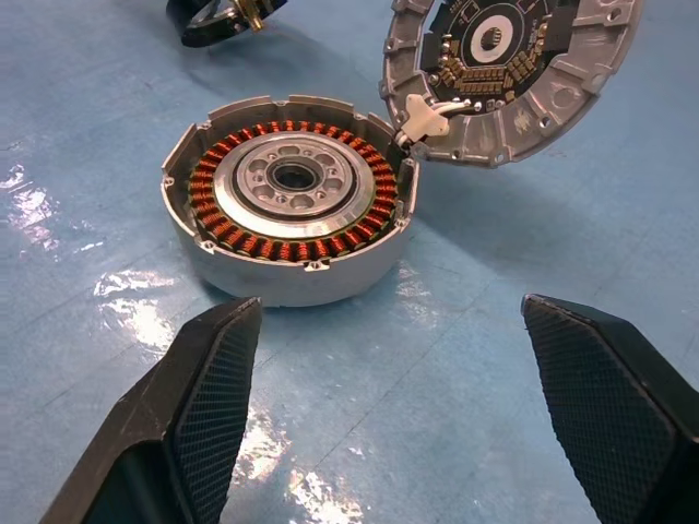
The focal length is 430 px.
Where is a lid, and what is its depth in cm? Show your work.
Position in the image: (504, 75)
Opposite edges: (380, 83), (604, 83)
Apparent size = 604 - 380 = 224 px
Actual size ≈ 8.6 cm
Depth = focal length × actual size / apparent size = 430 × 8.6 / 224 = 16.5 cm
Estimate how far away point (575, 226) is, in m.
0.215
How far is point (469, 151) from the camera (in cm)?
16.2
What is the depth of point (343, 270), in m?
0.149
